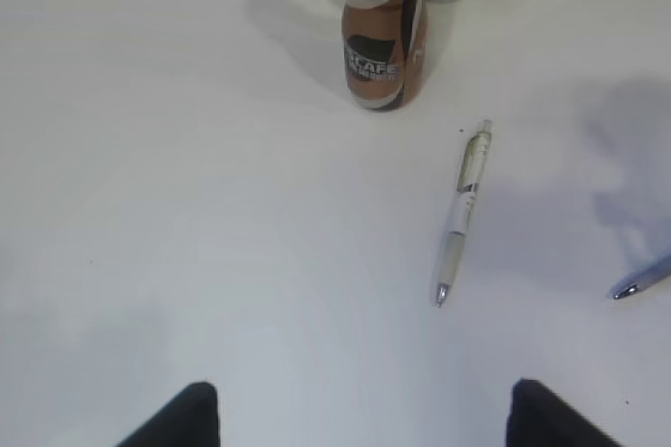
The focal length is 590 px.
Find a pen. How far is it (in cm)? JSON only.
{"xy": [477, 149], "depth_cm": 43.4}
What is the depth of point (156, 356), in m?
0.410
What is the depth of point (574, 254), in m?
0.418
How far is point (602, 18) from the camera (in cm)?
46.8
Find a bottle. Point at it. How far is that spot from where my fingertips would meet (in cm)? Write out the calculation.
Where the fingertips would meet: at (362, 423), depth: about 12.0 cm
Bottle: at (384, 30), depth: about 36.6 cm
Forward = object depth - fingertip depth = 36.6 - 12.0 = 24.6 cm
Right of the fingertips: about 1.8 cm
Down from the fingertips: about -17.9 cm
Total distance = sqrt(forward^2 + right^2 + down^2) = sqrt(24.6^2 + 1.8^2 + (-17.9)^2) = 30.5 cm
